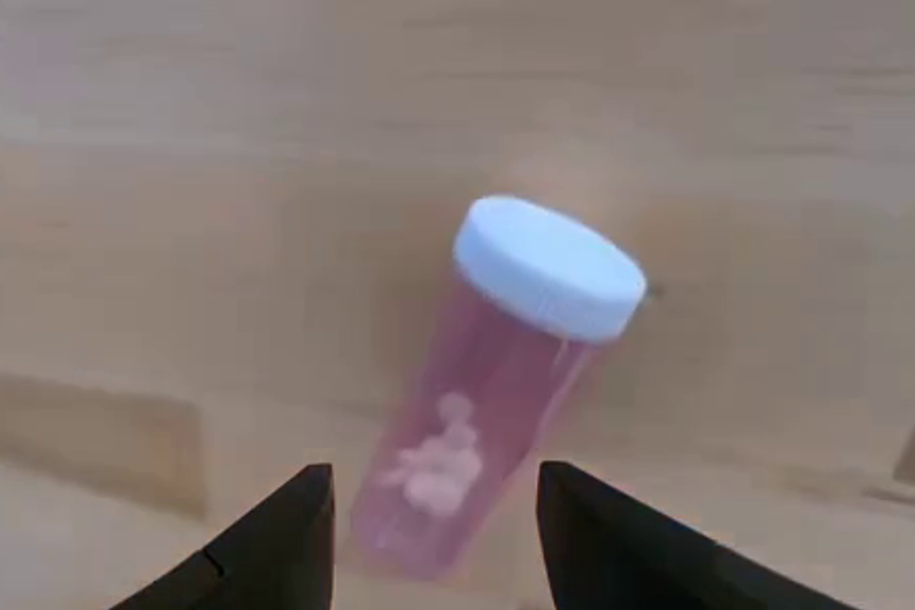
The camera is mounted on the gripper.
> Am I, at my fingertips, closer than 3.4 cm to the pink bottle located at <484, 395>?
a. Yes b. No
a. Yes
